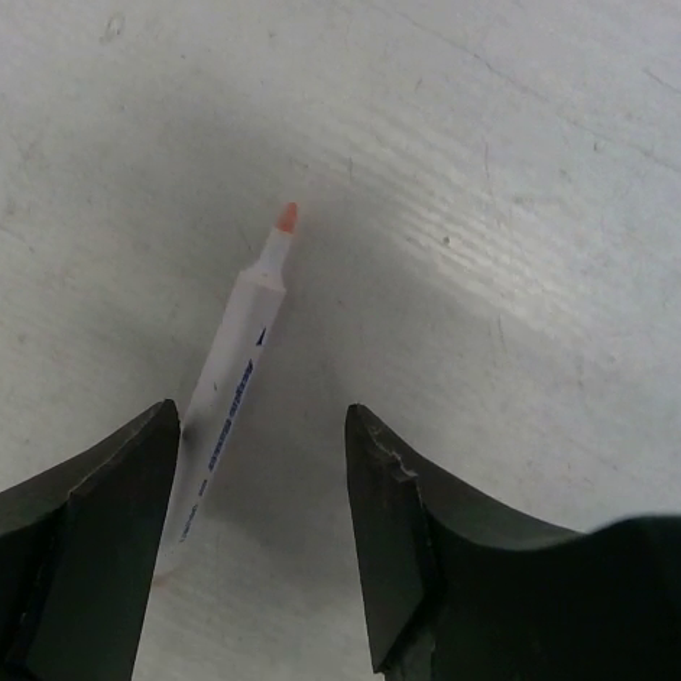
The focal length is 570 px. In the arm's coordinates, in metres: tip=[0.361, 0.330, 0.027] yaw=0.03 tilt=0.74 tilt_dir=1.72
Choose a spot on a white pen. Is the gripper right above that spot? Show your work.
White pen: pixel (259, 289)
Where the gripper would land: (263, 412)
Error right in the picture ~ -0.001 m
Error up in the picture ~ 0.034 m
Picture right, in the arm's axes = (cos(yaw), sin(yaw)) = (cos(0.03), sin(0.03)) = (1.000, 0.030)
Picture up, in the arm's axes = (-sin(yaw), cos(yaw)) = (-0.030, 1.000)
Move = error right * picture right + error up * picture up = -0.001 * (1.000, 0.030) + 0.034 * (-0.030, 1.000) = (-0.002, 0.034) m
New position = tip + move = (0.361, 0.330) + (-0.002, 0.034) = (0.359, 0.364) m
Distance to move = sqrt((-0.002)**2 + 0.034**2) = 0.034 m
Lined up (within 0.02 m)? 0.034 >= 0.02, so no
